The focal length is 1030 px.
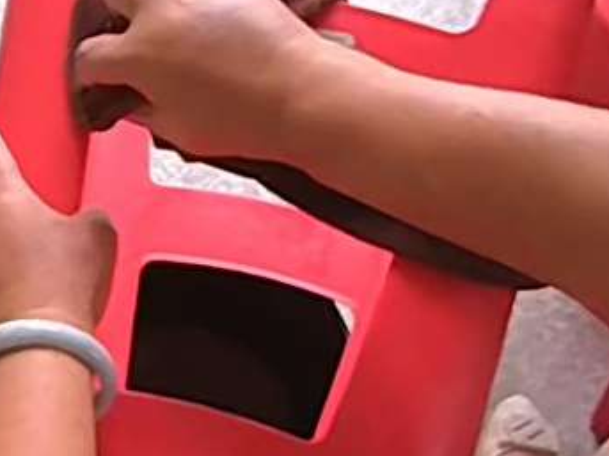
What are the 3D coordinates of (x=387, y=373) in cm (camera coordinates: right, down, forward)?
(4.1, 7.3, 53.2)

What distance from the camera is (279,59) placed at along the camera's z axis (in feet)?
1.557

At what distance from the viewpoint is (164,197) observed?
2.865 feet

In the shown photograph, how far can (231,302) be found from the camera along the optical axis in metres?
1.042

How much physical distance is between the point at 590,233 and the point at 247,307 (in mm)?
675

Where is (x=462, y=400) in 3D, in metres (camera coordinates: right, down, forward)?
(0.079, 0.087, 0.547)

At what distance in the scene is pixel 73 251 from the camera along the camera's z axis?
50.5 cm

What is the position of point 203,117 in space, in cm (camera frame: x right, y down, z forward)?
(-4.8, -5.3, 48.5)

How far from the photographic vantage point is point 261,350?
3.436 feet

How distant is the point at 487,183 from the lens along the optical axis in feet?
1.377

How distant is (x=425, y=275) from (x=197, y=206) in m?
0.374

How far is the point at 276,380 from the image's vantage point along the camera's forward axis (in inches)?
41.47

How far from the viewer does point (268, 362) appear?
105.0 cm

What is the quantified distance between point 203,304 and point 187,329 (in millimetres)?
31

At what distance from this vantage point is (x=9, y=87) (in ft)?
1.867
